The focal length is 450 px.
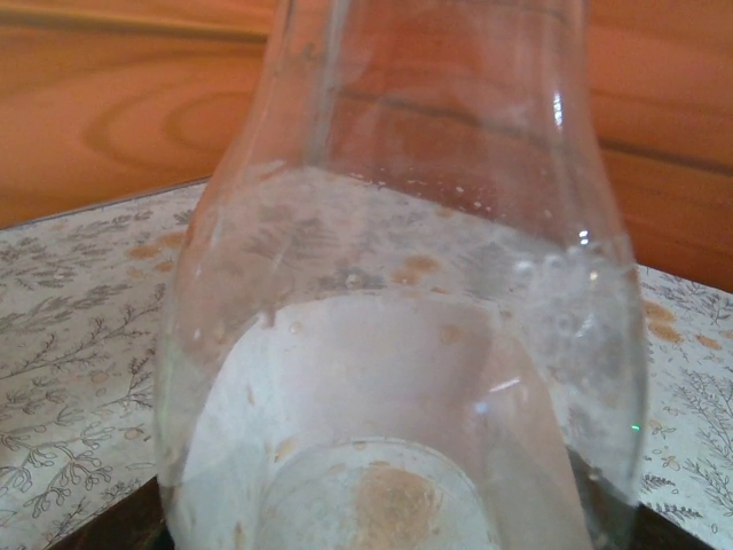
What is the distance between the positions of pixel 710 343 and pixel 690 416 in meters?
0.132

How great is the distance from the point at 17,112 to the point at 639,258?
745 millimetres

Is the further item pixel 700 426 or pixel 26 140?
pixel 26 140

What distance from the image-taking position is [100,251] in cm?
41.2

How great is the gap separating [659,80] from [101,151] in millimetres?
667

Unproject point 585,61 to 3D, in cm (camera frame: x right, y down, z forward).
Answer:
(27.5, -26.8, 55.7)

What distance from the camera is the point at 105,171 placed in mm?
542

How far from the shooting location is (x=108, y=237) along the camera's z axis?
436 millimetres

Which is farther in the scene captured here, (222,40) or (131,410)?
(222,40)

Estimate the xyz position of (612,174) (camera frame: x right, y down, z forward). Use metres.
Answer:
(0.319, -0.129, 0.578)

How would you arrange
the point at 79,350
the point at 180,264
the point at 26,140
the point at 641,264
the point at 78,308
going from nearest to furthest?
the point at 79,350
the point at 78,308
the point at 180,264
the point at 26,140
the point at 641,264

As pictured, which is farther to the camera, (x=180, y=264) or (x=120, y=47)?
(x=120, y=47)

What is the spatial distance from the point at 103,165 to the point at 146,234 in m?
0.154

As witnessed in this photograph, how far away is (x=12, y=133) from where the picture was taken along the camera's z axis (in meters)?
0.446

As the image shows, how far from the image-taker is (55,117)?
0.474 m

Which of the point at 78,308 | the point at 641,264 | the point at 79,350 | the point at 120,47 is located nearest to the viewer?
the point at 79,350

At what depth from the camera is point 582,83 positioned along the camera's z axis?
565 mm

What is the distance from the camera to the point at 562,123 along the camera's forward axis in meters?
0.559

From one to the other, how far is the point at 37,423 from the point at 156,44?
473mm

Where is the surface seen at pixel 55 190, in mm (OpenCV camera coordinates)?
(-352, -94, 499)

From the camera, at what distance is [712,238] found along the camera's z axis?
548 millimetres

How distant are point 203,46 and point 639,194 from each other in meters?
0.604

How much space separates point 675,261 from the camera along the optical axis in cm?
57.5
